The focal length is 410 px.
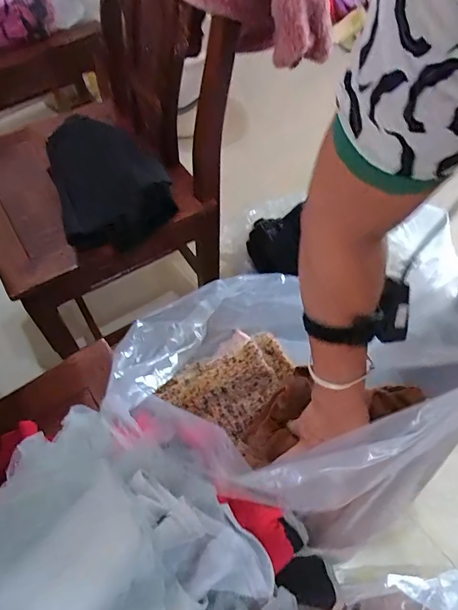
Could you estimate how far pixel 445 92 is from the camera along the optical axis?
242mm

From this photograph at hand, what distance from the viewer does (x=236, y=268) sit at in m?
1.030

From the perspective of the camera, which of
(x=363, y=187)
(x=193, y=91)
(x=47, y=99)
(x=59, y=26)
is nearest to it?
(x=363, y=187)

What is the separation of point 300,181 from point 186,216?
1.634 feet

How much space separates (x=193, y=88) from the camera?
2.516ft

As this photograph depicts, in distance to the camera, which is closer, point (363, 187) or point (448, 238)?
point (363, 187)

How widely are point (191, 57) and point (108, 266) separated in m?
0.381

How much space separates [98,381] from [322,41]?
0.567 meters

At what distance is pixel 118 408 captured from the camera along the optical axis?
436mm

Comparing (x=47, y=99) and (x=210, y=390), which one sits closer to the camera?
(x=210, y=390)

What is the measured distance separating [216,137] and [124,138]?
240 mm

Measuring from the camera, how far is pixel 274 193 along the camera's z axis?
120.7 cm

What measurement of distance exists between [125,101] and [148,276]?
0.444m

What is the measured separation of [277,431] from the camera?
0.560 metres

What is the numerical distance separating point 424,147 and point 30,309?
0.683m

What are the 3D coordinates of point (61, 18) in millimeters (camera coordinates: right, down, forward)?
(-480, -811, 1205)

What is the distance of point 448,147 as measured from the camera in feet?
0.906

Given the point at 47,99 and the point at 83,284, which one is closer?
the point at 83,284

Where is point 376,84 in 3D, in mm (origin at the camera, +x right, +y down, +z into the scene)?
(87, -132, 265)

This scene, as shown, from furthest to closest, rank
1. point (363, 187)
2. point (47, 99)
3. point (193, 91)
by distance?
point (47, 99) > point (193, 91) > point (363, 187)

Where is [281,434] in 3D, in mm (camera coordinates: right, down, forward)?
(70, 177, 554)

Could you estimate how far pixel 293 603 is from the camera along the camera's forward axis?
0.967 feet

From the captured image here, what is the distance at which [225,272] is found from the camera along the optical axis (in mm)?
1029
